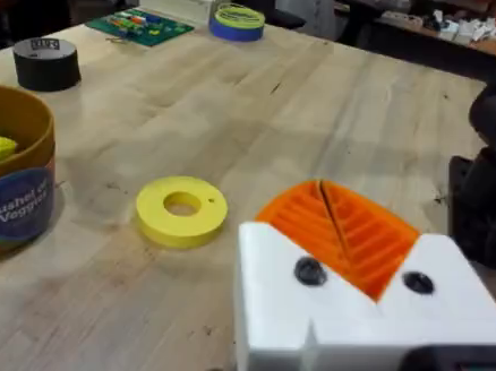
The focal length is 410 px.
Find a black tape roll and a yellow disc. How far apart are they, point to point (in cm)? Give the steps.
Black tape roll: pixel (45, 55), depth ≈ 56.9 cm
Yellow disc: pixel (179, 231), depth ≈ 37.2 cm
Gap in the image plane ≈ 29.5 cm
Depth gap = 56.9 - 37.2 = 19.7 cm
Total distance = sqrt(gap in the image plane^2 + depth gap^2) = sqrt(29.5^2 + 19.7^2) = 35.5 cm
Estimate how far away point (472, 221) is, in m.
0.440
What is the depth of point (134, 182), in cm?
44.4
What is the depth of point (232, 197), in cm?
44.5
